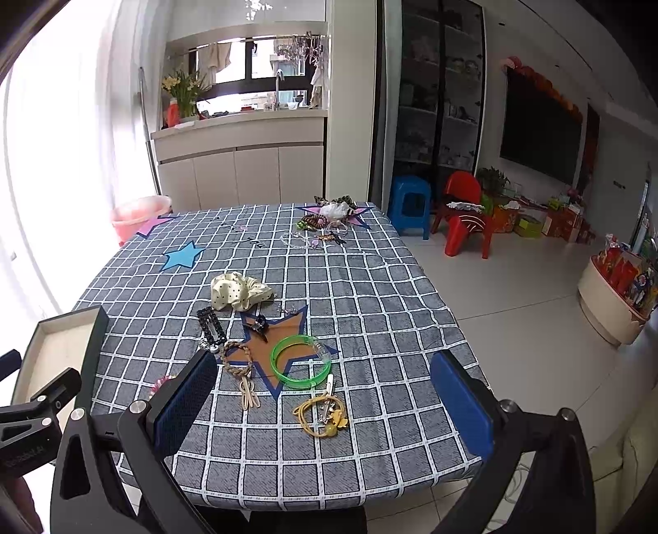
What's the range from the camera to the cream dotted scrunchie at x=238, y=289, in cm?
36.2 cm
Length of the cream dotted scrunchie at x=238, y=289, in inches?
4.0 in
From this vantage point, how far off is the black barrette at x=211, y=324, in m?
0.359 m
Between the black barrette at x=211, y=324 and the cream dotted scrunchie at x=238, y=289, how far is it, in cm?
7.1 cm
